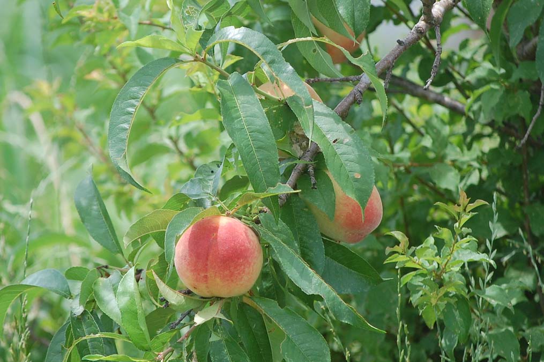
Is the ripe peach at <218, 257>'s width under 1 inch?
no

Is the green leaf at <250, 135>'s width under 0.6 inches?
no

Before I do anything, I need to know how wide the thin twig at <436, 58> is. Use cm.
0.4 centimetres

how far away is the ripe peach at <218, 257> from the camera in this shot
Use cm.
70.6 centimetres

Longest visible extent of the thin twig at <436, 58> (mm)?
58 millimetres

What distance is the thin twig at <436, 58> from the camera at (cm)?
79.7 centimetres

